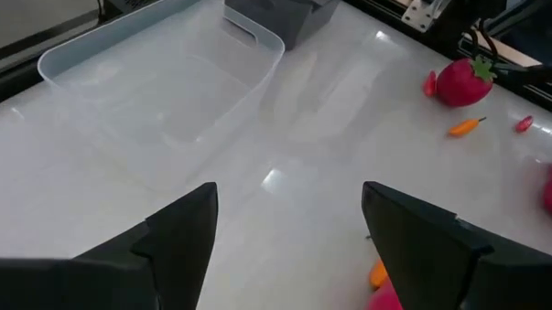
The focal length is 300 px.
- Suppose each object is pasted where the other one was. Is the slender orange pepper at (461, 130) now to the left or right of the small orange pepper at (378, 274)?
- left
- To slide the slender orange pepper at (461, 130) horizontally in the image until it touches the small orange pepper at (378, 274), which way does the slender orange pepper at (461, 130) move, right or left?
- left
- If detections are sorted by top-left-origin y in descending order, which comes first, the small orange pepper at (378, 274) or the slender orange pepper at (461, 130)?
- the small orange pepper
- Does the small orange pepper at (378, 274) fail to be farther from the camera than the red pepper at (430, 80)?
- yes
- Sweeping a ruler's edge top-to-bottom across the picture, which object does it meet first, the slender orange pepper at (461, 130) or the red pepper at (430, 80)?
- the red pepper
